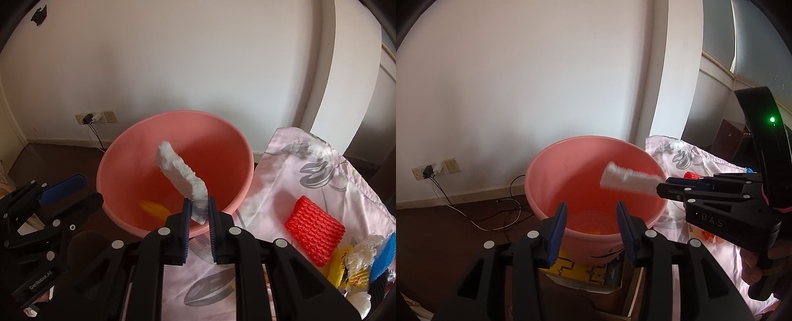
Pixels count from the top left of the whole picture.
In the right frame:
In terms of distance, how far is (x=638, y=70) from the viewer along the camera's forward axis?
1.953ft

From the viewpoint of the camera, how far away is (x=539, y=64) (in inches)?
18.33

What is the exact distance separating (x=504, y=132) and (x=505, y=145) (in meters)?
0.069

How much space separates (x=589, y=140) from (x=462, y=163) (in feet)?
2.368

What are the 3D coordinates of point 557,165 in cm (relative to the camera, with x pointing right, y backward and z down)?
(-7.3, -30.7, -0.4)

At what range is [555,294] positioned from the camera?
1.442ft

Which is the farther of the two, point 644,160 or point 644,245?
point 644,160

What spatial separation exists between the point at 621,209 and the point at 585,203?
29.1 cm

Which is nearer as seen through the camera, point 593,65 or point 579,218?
point 579,218

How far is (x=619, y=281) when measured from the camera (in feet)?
0.943

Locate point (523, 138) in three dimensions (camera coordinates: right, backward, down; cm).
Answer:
(-32.3, -63.9, -13.3)

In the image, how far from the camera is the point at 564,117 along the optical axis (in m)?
0.647

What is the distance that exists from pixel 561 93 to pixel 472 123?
1.389ft

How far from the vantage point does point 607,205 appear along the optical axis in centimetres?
38.7

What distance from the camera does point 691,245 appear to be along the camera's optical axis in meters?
0.062

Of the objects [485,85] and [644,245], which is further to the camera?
[485,85]

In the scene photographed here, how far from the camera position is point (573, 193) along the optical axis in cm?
36.2
